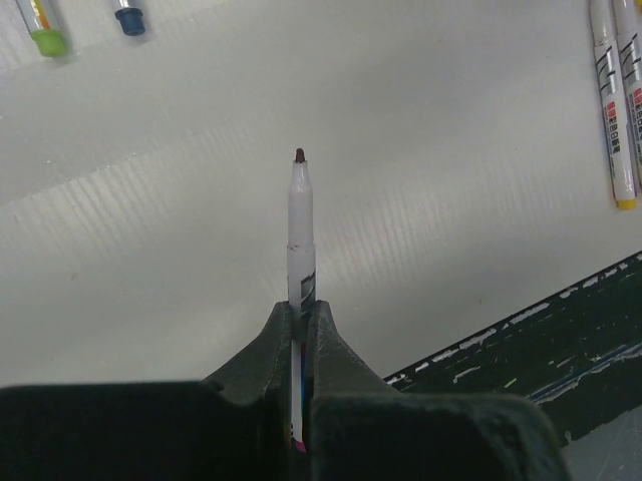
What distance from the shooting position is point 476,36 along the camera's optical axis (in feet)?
0.657

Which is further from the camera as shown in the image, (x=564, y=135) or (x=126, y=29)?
(x=564, y=135)

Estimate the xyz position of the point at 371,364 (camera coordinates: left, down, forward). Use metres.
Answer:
(-0.027, 0.070, 0.227)

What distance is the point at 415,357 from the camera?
233 millimetres

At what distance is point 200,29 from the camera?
171 mm

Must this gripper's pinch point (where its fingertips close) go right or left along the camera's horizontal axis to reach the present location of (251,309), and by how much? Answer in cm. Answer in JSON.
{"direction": "left", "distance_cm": 3.1}

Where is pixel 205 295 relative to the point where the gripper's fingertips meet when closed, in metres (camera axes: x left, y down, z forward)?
(0.053, 0.001, 0.048)

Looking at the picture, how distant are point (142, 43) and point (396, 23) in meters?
0.118

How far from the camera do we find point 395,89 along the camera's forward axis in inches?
7.73

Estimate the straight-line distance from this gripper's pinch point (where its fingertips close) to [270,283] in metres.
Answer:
0.058

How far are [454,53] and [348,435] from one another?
21.3 cm

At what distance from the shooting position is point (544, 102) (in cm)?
21.7

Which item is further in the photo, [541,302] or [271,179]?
[541,302]

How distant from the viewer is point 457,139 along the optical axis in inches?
8.27

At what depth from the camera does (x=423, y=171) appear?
0.687 feet

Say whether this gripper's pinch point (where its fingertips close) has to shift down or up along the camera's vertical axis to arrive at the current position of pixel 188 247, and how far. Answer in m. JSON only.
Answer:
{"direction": "up", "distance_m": 0.023}

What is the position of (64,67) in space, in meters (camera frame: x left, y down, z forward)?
(0.110, -0.074, 0.162)

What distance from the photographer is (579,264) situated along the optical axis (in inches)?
9.75

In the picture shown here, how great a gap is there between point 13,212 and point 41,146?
3.2 cm

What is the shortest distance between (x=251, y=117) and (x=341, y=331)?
12.2cm

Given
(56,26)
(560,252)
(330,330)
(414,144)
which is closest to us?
(330,330)

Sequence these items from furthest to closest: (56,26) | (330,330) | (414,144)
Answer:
(414,144) > (56,26) > (330,330)

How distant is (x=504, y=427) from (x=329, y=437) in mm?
15

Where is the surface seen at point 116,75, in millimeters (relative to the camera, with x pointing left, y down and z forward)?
(91, -73, 167)

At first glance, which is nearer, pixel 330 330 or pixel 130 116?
pixel 330 330

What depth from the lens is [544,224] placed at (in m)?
0.235

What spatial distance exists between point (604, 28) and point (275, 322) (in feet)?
0.788
